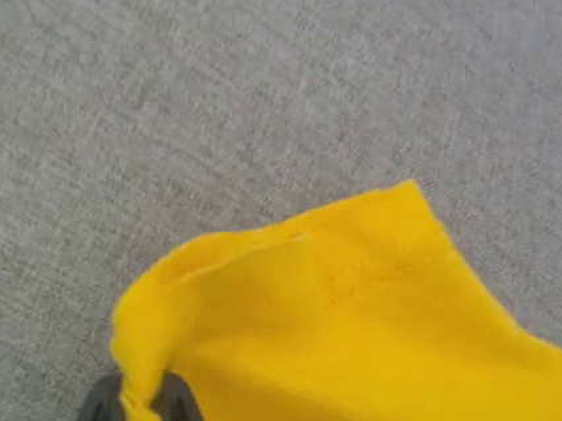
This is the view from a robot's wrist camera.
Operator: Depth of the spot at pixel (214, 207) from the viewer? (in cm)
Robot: 14.1 centimeters
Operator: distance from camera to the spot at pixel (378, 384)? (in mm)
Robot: 135 millimeters
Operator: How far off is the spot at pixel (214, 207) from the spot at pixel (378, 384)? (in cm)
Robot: 5.0 centimeters
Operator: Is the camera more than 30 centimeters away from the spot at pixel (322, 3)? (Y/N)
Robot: N
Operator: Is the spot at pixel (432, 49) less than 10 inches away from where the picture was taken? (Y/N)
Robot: Y
